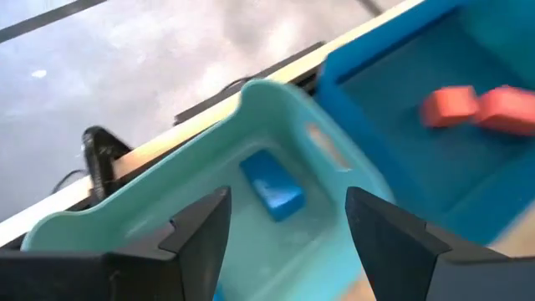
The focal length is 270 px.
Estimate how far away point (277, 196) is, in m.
0.23
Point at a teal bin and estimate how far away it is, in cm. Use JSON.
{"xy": [290, 262], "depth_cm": 23.0}
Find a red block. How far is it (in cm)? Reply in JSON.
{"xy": [450, 104], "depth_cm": 25.8}
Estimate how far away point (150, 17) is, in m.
1.33
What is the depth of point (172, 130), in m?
0.26
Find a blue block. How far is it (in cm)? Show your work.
Pixel: (279, 191)
Edges: (252, 155), (294, 212)
Size in pixels = sqrt((294 - 252)^2 + (212 - 155)^2) = 71 px
True size: about 6.2 cm
Distance from the camera = focal length * true size / size in pixels = 270 * 6.2 / 71 = 23.6 cm
